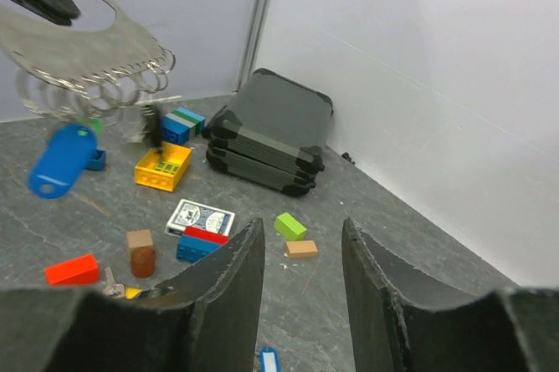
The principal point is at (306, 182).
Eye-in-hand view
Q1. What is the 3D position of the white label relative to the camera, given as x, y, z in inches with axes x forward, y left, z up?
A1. (17.1, 1.8, -8.3)

